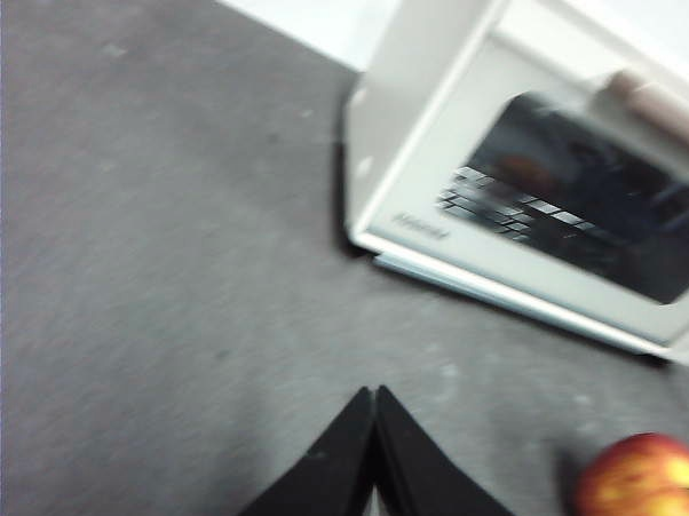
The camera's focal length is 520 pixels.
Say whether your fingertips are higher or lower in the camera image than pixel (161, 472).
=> higher
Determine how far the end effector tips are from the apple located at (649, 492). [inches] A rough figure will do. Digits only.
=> 9
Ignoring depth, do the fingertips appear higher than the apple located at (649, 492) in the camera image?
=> yes
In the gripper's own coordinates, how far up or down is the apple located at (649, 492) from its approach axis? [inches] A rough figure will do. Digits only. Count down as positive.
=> 5
